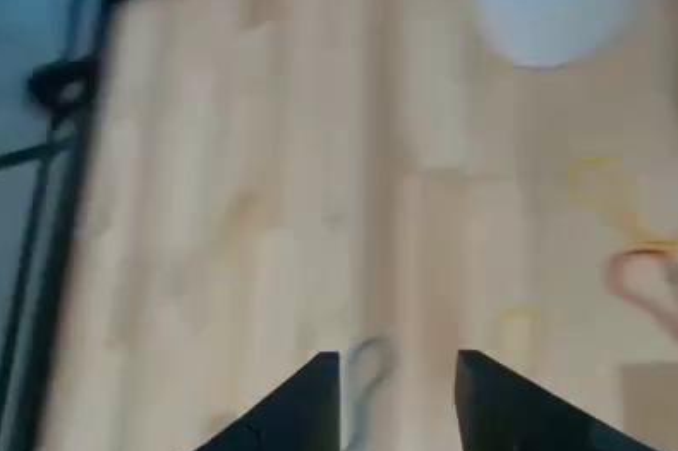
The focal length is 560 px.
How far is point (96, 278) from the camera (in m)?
0.535
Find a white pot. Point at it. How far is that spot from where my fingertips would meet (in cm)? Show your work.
Where the fingertips would meet: at (403, 377), depth ~ 11.0 cm
White pot: at (551, 18), depth ~ 34.3 cm
Ahead = object depth - fingertip depth = 34.3 - 11.0 = 23.3 cm
Right of the fingertips ~ 11.4 cm
Down from the fingertips ~ -18.2 cm
Distance = sqrt(ahead**2 + right**2 + down**2) = sqrt(23.3**2 + 11.4**2 + (-18.2)**2) = 31.7 cm
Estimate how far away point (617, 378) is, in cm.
31.6
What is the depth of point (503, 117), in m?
0.391
